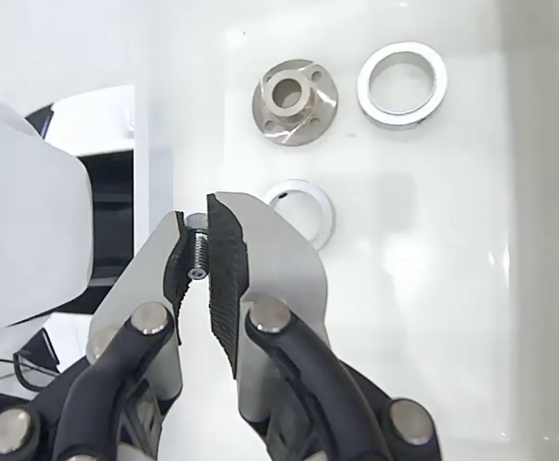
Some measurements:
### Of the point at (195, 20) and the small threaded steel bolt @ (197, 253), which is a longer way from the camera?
The point at (195, 20).

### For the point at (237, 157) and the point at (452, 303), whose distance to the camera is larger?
The point at (237, 157).

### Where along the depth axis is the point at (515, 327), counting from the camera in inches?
9.0 in.

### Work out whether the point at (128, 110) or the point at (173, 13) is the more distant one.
The point at (128, 110).

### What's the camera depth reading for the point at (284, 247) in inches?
4.0 in.

